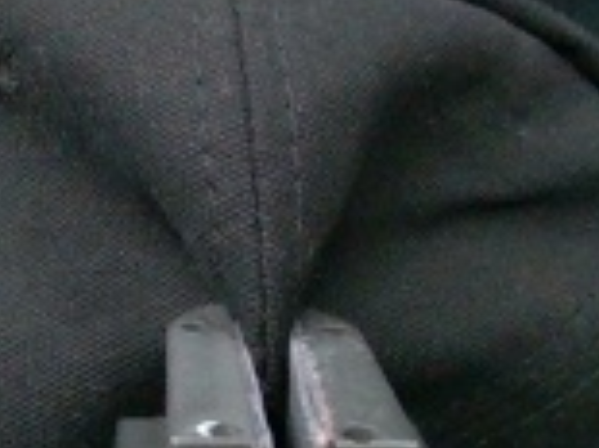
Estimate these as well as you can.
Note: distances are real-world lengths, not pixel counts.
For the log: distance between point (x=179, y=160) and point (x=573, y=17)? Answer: 150 cm
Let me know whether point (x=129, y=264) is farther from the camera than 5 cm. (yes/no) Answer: yes
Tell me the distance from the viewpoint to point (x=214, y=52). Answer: 12 cm
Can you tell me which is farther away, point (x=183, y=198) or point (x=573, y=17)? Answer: point (x=573, y=17)
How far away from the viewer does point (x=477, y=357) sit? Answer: 14 cm
